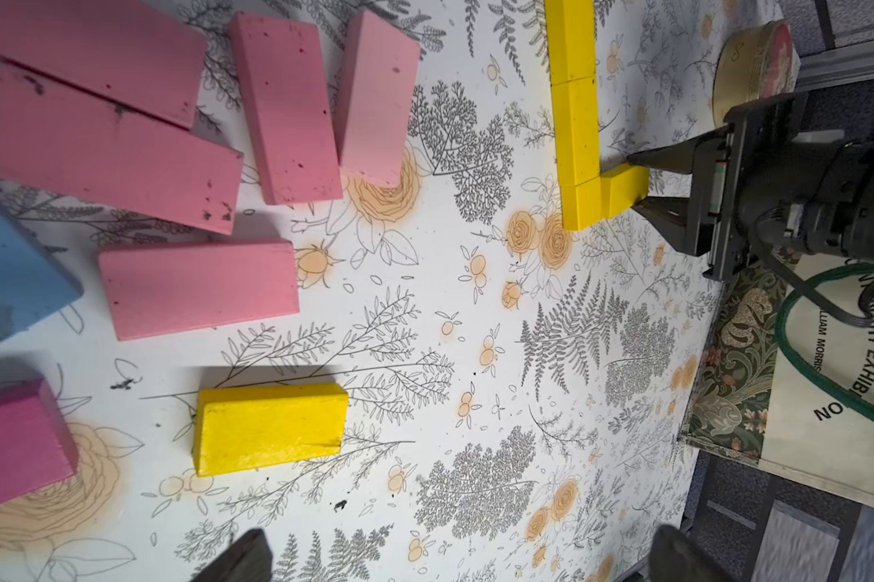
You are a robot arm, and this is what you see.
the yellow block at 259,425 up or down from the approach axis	down
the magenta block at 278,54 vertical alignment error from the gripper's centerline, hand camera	10.6 cm up
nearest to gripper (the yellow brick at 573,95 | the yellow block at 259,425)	the yellow block
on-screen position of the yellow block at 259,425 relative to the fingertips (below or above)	above
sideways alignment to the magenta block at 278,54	6.4 cm to the left
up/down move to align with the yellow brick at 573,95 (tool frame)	9.8 cm up
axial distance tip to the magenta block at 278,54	10.5 cm
